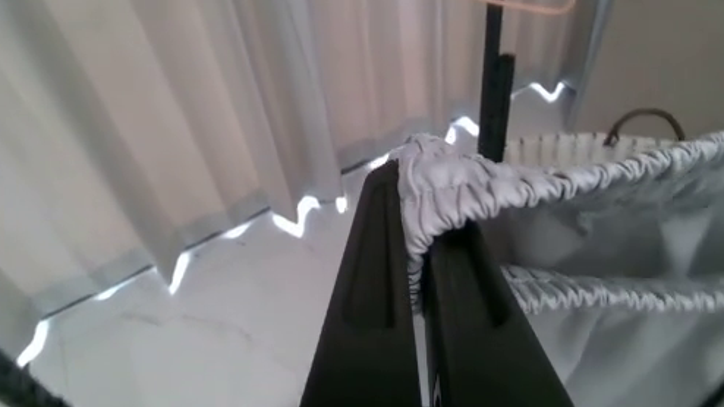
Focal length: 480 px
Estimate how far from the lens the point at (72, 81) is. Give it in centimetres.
104 centimetres.
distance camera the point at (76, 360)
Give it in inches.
50 inches.
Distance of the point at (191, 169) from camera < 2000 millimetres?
Yes.
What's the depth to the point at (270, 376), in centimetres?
119 centimetres.
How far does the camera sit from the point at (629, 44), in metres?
1.45 metres.
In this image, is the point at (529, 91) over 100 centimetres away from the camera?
Yes.
